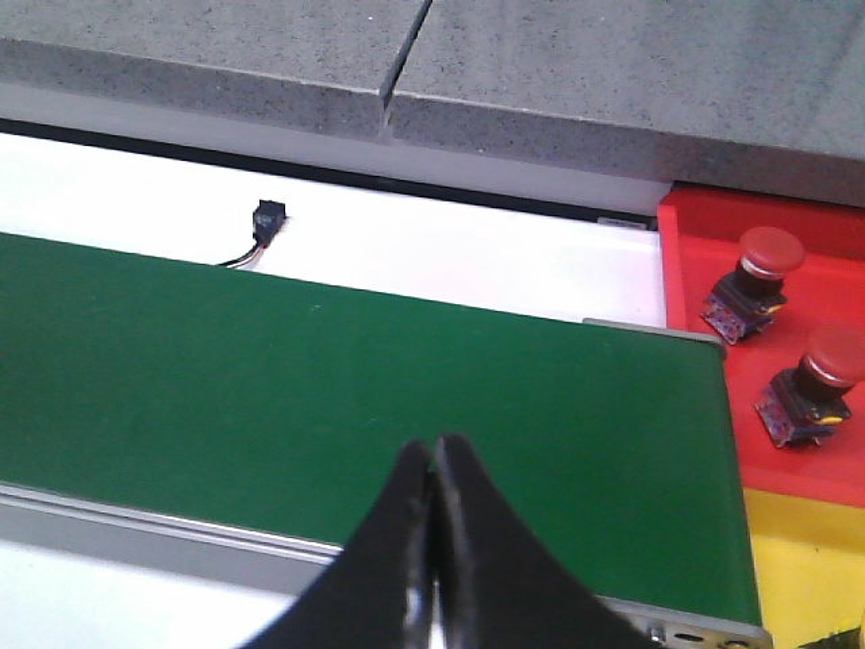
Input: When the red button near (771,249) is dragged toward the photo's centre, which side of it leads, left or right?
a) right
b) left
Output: b)
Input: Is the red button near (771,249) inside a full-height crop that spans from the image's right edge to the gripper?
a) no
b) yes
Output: b)
